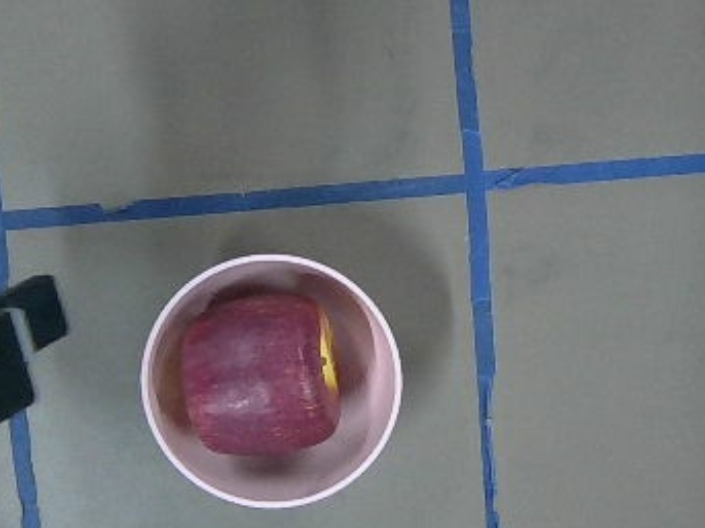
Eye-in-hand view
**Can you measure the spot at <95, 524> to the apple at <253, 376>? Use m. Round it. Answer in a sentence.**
As the crow flies, the spot at <95, 524> to the apple at <253, 376> is 0.15 m.

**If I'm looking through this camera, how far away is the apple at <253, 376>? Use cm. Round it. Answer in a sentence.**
The depth of the apple at <253, 376> is 43 cm.

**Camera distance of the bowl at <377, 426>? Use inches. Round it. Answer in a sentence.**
The depth of the bowl at <377, 426> is 18 in.

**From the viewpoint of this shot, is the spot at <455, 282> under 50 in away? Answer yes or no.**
yes

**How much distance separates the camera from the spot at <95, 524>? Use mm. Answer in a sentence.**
Relative to the camera, the spot at <95, 524> sits at a depth of 516 mm.

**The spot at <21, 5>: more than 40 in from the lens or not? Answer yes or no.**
no

